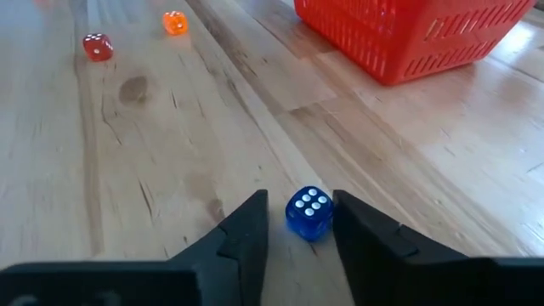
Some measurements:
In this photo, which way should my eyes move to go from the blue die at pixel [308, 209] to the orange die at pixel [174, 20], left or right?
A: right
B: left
B
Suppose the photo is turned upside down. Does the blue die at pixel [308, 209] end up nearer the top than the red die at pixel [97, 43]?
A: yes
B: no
A
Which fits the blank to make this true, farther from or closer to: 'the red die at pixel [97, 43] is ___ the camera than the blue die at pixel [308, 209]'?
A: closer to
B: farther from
B
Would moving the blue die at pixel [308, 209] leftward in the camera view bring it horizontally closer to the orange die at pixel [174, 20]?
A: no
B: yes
B
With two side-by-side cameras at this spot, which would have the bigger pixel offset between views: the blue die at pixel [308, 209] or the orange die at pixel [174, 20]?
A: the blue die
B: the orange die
A
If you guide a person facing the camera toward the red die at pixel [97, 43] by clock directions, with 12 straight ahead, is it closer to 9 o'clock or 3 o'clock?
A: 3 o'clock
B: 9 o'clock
A
